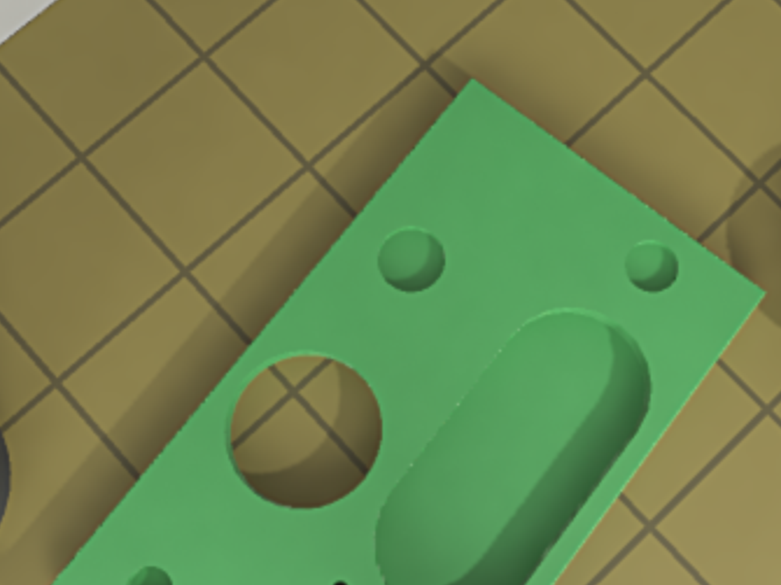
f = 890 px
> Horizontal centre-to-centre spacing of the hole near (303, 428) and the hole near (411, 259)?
Approximately 6 cm.
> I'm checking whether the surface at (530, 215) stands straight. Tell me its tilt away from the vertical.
Approximately 90°.
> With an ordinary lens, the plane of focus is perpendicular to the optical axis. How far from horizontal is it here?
Approximately 12°.
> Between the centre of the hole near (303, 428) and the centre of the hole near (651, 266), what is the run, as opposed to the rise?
Approximately 12 cm.
